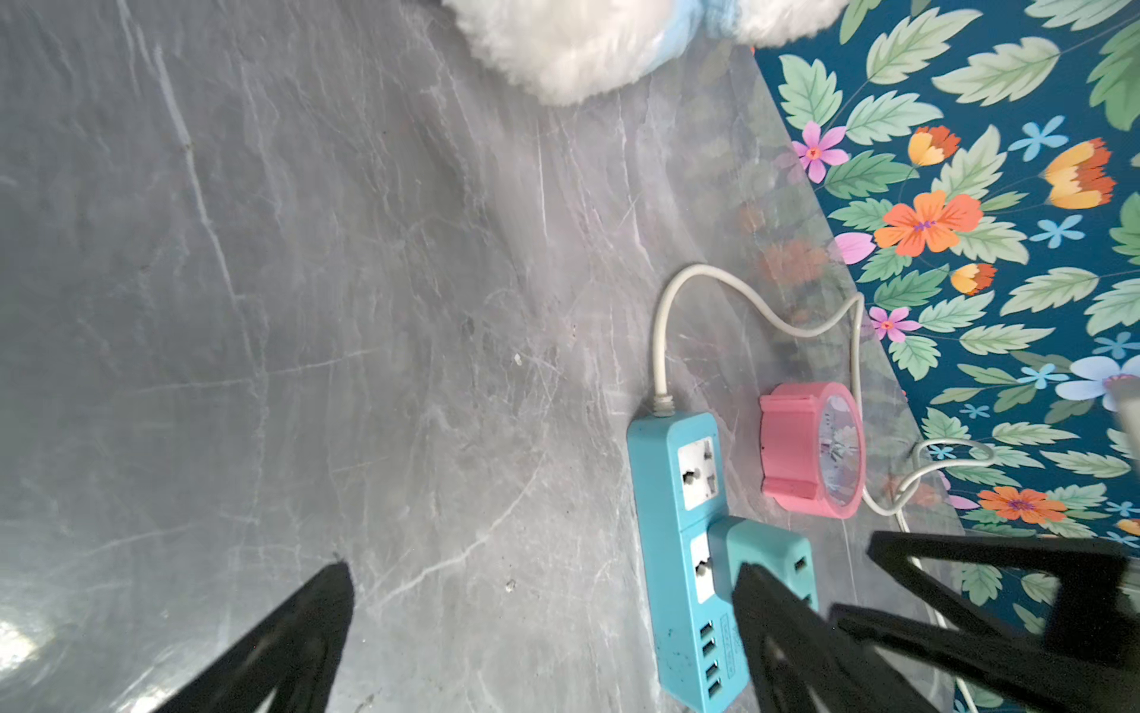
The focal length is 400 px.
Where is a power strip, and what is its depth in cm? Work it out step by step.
Location: (698, 543)
Opposite edges: (645, 570), (809, 548)
Size in the image = √((809 − 645)² + (570 − 548)²) = 165 px
Physical size ≈ 8.9 cm
Distance = focal length × physical size / size in the image = 400 × 8.9 / 165 = 21.6 cm
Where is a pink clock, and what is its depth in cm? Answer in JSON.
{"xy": [813, 456], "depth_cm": 30.0}
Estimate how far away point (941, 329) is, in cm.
48.5
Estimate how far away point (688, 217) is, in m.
0.31
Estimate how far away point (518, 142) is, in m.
0.22
